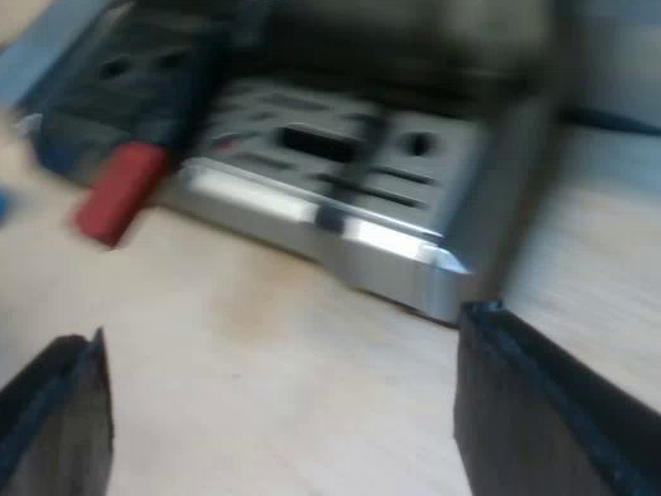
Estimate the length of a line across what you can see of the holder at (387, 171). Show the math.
Real size ~ 19.5 cm
Opposite edges: (220, 96), (524, 220)
Apparent size = sqrt((524 - 220)**2 + (220 - 96)**2) = 328 px
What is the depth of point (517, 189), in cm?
39.9
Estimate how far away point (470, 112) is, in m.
0.43
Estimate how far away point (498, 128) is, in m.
0.42
